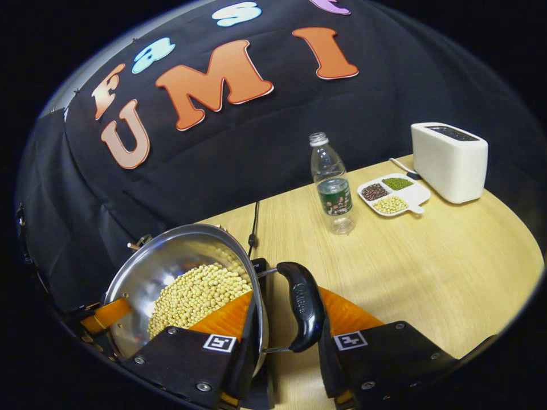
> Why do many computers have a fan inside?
The fan moves air through the computer to keep its parts from overheating.
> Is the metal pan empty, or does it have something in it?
Partly filled with pale yellow beans
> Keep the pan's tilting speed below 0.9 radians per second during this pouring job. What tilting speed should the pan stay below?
0.9 radians per second
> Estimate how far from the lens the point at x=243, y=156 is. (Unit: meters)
0.590 meters.
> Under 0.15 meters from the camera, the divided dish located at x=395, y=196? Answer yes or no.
No.
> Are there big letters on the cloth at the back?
Yes, there are.
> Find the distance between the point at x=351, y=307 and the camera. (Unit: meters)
0.090 meters.
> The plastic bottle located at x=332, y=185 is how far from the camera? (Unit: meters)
0.299 meters.
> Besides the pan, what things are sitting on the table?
A clear bottle, a divided dish of beans or grains, and a white appliance
